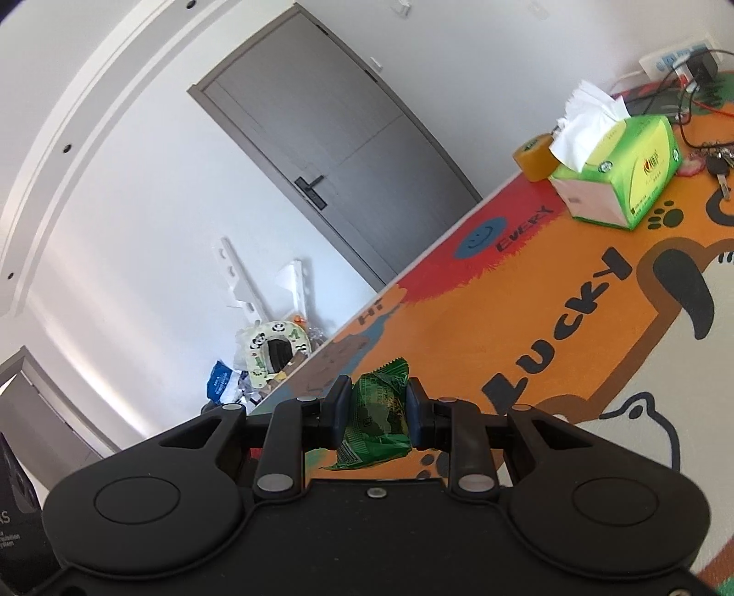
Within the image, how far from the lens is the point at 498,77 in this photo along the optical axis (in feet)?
2.942

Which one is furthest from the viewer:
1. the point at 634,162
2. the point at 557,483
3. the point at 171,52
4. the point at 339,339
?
the point at 171,52

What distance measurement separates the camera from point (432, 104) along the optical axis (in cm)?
146.6

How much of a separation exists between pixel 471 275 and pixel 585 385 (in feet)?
0.803

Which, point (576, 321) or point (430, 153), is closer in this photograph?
point (576, 321)

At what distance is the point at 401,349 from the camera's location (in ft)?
1.327

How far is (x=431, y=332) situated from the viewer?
0.385 metres

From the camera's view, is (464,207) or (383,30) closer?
(383,30)

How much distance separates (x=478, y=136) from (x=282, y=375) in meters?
1.534

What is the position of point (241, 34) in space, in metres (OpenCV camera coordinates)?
(-0.820, -1.616, 1.469)

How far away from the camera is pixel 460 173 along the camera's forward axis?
74.09 inches

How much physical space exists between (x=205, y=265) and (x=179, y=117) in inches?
37.10

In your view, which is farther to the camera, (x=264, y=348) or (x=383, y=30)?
(x=264, y=348)

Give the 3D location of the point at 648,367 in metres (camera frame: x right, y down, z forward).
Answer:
(0.164, 0.039, 0.157)

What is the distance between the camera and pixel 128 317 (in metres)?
1.868

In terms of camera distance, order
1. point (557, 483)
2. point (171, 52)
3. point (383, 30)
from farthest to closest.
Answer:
point (171, 52) → point (383, 30) → point (557, 483)

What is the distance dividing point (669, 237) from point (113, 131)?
2.550 metres

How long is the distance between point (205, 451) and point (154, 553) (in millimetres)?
32

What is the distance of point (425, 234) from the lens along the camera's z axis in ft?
6.564

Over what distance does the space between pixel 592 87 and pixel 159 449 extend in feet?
1.382

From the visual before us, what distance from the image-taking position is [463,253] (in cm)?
48.6

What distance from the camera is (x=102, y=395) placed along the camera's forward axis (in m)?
2.000

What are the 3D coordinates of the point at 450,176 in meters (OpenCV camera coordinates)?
(0.433, -0.752, 1.915)
